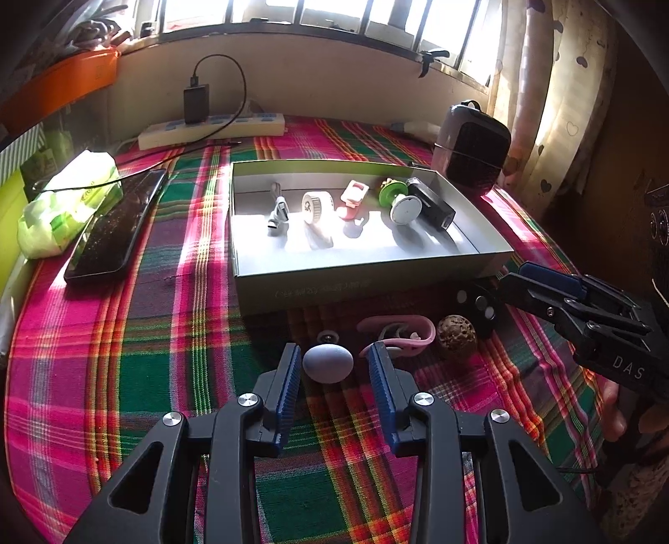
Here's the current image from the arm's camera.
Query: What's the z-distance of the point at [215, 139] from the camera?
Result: 330 millimeters
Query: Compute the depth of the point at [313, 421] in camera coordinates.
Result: 121 millimeters
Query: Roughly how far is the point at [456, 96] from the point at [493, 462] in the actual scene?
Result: 756 millimeters
